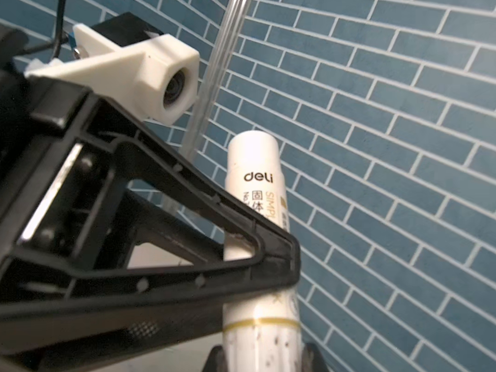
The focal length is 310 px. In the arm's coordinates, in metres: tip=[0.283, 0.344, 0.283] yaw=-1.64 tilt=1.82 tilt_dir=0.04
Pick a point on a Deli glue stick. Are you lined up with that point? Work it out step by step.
Deli glue stick: at (253, 175)
Where the gripper would land if lowered straight down: (257, 361)
Offset right in the picture ~ -0.019 m
Offset up in the picture ~ 0.035 m
Picture right, in the arm's axes = (cos(yaw), sin(yaw)) = (cos(-1.64), sin(-1.64)) = (-0.069, -0.998)
Picture up, in the arm's axes = (-sin(yaw), cos(yaw)) = (0.998, -0.069)
Move = offset right * picture right + offset up * picture up = -0.019 * (-0.069, -0.998) + 0.035 * (0.998, -0.069) = (0.036, 0.017) m
Target = tip + move = (0.283, 0.344) + (0.036, 0.017) = (0.319, 0.361) m
Distance to move = sqrt(0.036**2 + 0.017**2) = 0.040 m
Lined up (within 0.02 m)? 0.040 >= 0.02, so no
